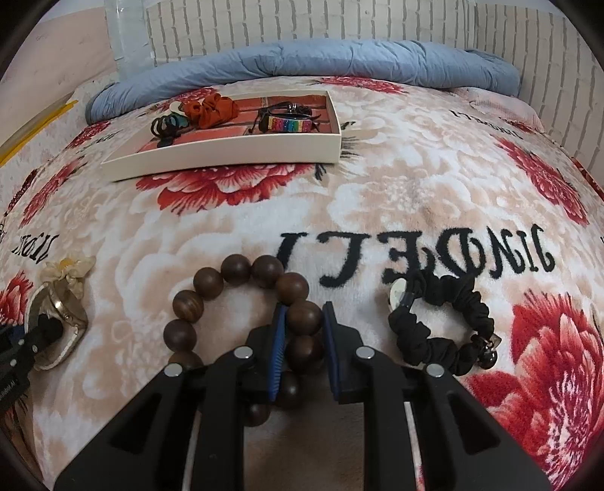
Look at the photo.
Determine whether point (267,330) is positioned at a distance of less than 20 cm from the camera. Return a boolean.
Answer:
true
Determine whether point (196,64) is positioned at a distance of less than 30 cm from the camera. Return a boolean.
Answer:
false
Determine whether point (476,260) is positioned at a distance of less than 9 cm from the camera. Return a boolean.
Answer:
false
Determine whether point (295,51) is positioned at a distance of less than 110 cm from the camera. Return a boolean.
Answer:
true
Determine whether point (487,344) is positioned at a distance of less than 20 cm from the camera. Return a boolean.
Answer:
true
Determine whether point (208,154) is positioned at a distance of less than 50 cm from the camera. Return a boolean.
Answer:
true
